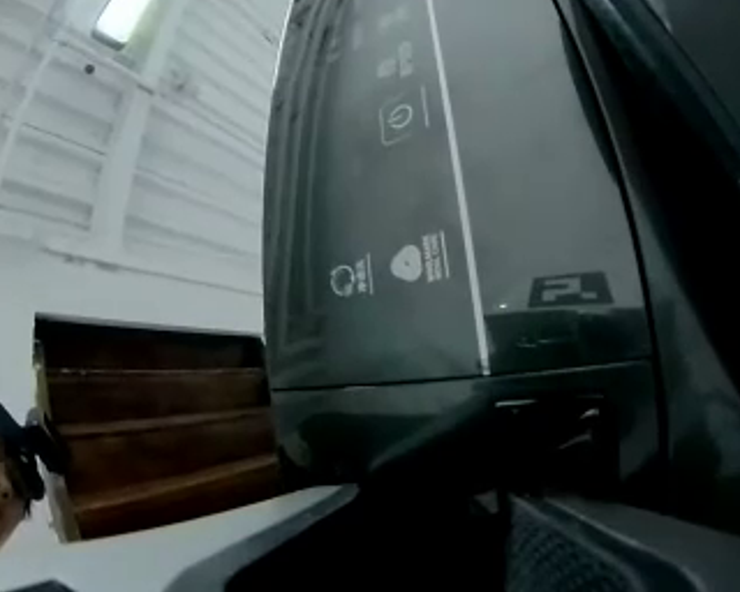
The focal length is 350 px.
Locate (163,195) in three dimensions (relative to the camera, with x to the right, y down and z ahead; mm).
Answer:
(-1206, -586, 1916)

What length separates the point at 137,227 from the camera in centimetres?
176.5

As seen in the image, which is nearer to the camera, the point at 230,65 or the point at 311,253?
the point at 311,253

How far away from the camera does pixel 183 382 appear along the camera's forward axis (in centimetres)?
161.0

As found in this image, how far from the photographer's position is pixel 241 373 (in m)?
1.91

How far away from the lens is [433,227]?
10.5 centimetres

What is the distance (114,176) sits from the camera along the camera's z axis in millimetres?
1516

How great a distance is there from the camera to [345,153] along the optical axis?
0.407ft

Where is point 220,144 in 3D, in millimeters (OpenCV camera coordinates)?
(-1049, -1048, 2319)

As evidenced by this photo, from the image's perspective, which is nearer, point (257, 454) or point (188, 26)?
point (257, 454)

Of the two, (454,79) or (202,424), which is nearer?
(454,79)

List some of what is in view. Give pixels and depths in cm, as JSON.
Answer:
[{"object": "dark control panel", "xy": [419, 190], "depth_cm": 11.8}]

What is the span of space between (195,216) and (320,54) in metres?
2.25

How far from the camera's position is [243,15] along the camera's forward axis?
2.60 metres

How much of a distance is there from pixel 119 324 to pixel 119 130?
996 mm

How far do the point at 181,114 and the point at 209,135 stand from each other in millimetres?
233

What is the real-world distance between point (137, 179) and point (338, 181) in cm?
219.4

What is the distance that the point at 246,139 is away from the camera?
99.21 inches
